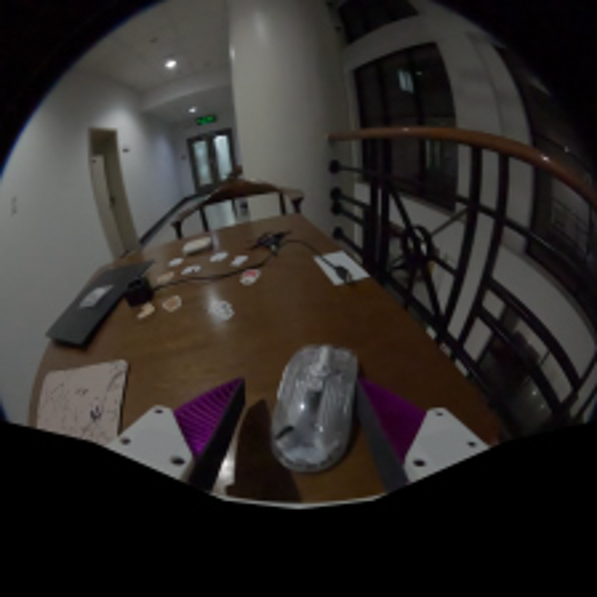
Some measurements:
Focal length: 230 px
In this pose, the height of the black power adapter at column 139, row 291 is 30mm.
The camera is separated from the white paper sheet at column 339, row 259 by 410mm.
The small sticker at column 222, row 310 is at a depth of 318mm.
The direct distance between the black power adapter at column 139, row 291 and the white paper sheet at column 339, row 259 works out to 369mm.
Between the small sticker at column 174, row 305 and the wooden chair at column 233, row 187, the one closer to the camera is the small sticker.
